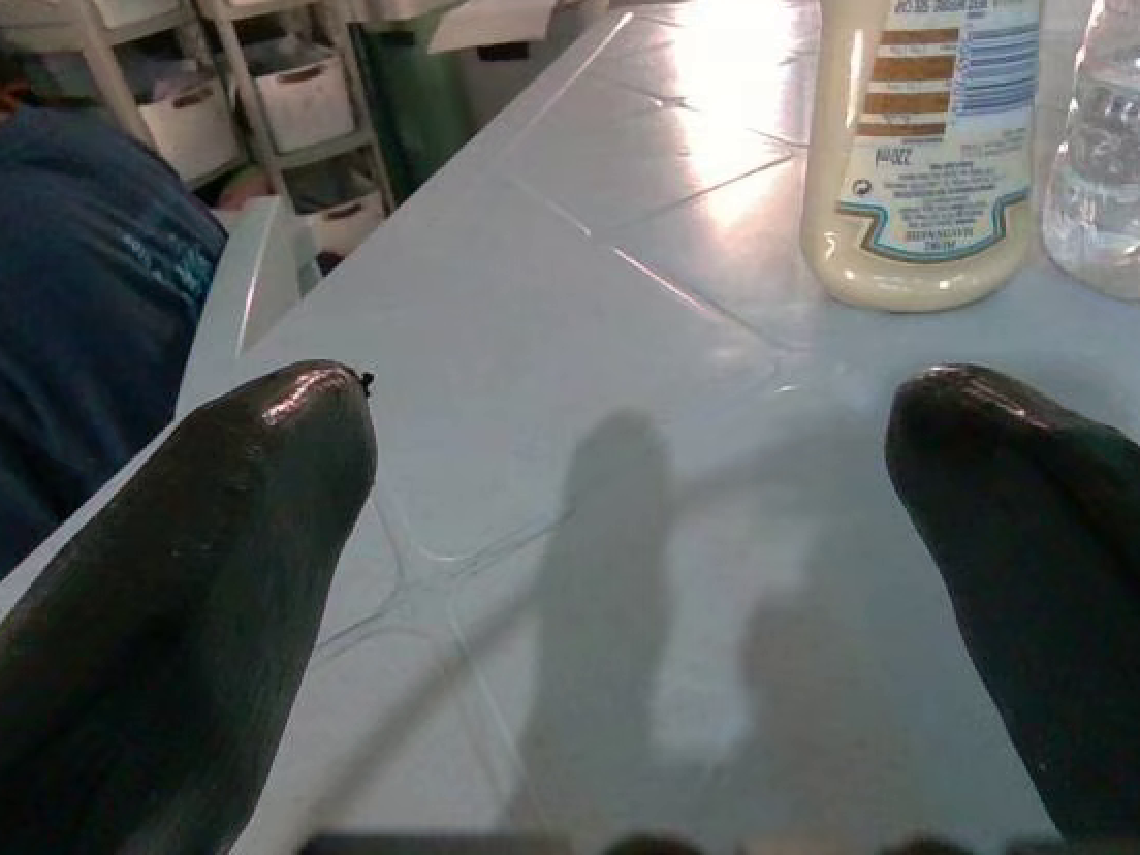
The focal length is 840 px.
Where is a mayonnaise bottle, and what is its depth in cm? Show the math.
Position in the image: (932, 93)
Edges: (816, 81), (1037, 91)
Apparent span = sqrt((1037 - 816)^2 + (91 - 81)^2) = 221 px
True span: about 5.3 cm
Depth = focal length * true span / apparent span = 840 * 5.3 / 221 = 20.1 cm
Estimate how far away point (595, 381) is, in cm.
22.6
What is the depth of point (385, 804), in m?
0.132
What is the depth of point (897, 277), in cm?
22.3
